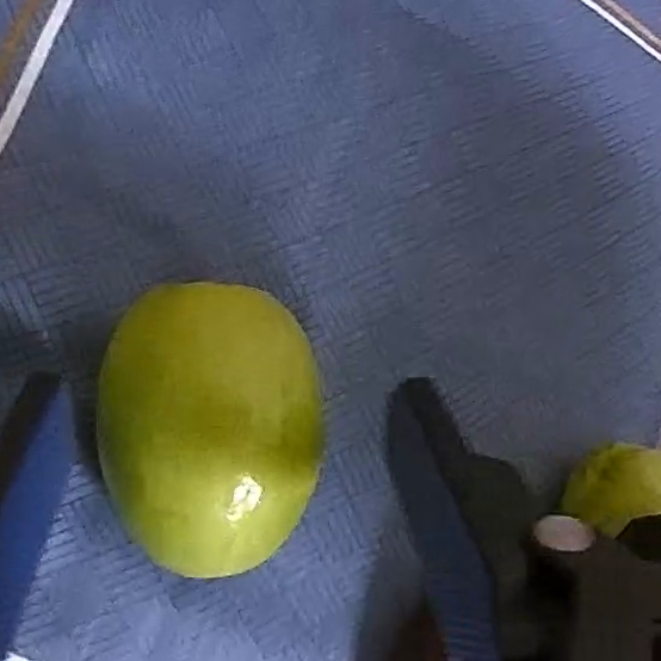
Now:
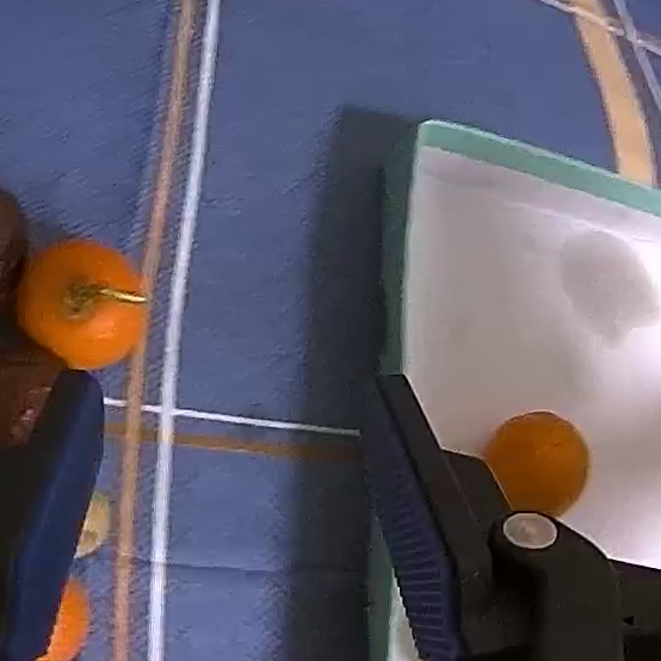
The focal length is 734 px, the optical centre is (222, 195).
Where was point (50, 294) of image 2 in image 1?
out of view
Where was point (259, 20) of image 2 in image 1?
out of view
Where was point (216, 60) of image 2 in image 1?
out of view
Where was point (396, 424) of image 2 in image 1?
on the gripper
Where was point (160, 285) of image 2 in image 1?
hidden
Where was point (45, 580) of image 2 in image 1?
on the gripper
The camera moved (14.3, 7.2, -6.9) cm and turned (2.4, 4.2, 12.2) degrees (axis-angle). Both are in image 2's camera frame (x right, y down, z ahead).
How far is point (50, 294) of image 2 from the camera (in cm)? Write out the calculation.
In image 1: out of view, so can't triangulate
Depth ≈ 18.5 cm
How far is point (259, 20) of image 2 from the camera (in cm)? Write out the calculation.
In image 1: out of view, so can't triangulate
Depth ≈ 27.6 cm
